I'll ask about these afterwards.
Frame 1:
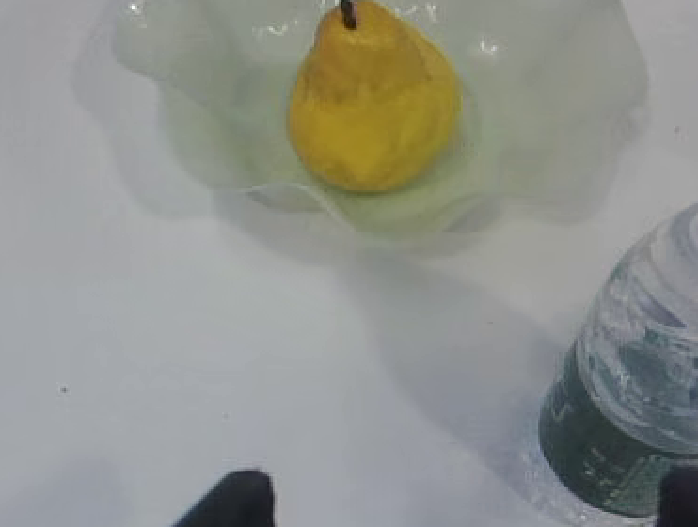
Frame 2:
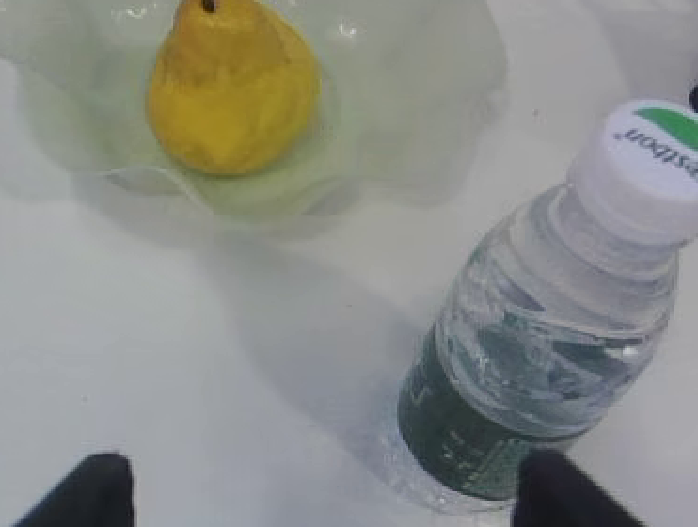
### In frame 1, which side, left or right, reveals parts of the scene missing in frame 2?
Left

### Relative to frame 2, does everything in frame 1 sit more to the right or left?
Right

